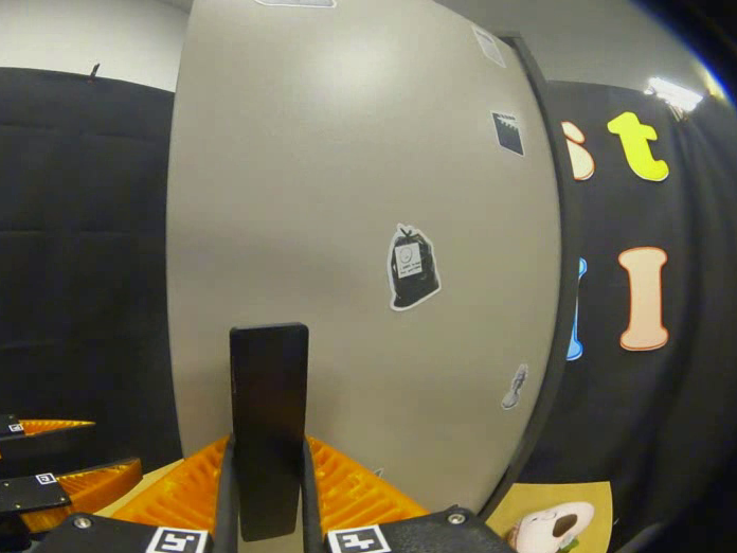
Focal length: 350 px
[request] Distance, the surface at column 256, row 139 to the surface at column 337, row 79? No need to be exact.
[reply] 7 centimeters
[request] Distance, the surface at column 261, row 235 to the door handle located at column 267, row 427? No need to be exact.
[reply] 10 centimeters
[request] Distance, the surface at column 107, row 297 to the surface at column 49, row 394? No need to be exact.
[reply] 28 centimeters
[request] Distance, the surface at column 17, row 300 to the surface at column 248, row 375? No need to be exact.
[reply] 62 centimeters
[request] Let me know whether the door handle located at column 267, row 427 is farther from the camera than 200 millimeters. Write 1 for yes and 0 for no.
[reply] 0
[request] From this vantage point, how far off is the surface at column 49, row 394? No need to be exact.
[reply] 40 centimeters
